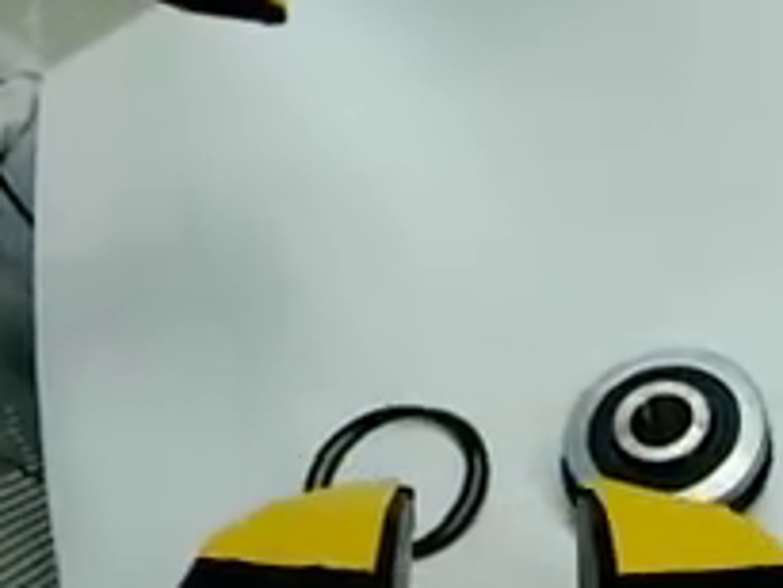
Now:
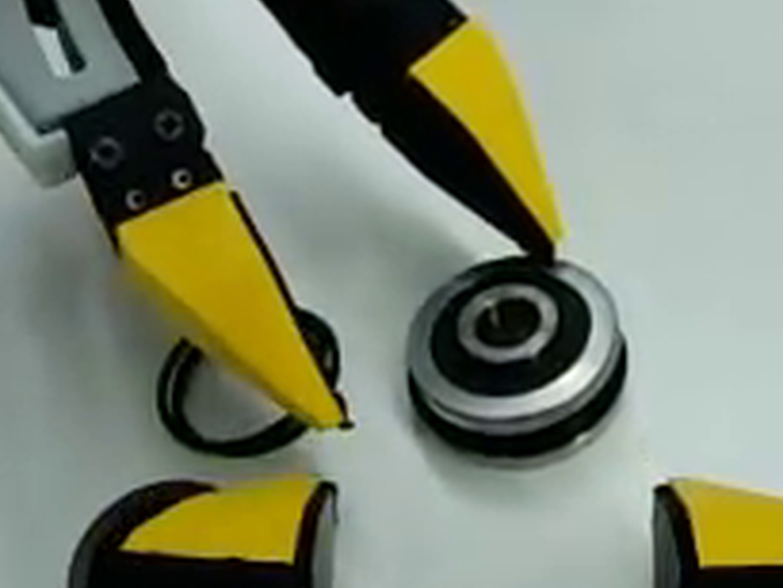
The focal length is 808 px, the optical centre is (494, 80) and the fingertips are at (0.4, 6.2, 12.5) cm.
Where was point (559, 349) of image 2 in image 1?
[713, 444]
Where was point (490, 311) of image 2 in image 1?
[643, 409]
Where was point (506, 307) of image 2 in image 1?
[657, 404]
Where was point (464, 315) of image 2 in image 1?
[617, 413]
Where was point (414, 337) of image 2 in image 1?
[569, 436]
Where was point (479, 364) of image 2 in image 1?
[636, 462]
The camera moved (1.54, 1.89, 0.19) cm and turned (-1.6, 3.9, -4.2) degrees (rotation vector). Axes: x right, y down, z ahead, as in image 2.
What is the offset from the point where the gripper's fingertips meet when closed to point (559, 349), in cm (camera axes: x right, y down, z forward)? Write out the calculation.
Match in image 1: (713, 444)
Lens distortion: too large to triangulate
Depth by eye ≈ 14.4 cm
Right of the camera ≈ 1.2 cm
Down from the camera ≈ 5.0 cm
Offset = (right, down, depth) − fingertips = (1.2, 5.0, 14.4) − (0.4, 6.2, 12.5) = (0.8, -1.2, 1.9) cm
Between the fingers? no
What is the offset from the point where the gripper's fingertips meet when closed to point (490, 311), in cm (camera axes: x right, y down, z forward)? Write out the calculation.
Match in image 1: (643, 409)
Lens distortion: too large to triangulate
Depth by eye ≈ 15.4 cm
Right of the camera = (x − centre x) × depth / focal length = (490 − 494) × 15.4 / 808 = -0.1 cm
Down from the camera = (y − centre y) × depth / focal length = (311 − 80) × 15.4 / 808 = 4.4 cm
Offset = (right, down, depth) − fingertips = (-0.1, 4.4, 15.4) − (0.4, 6.2, 12.5) = (-0.5, -1.8, 2.9) cm
Between the fingers? no
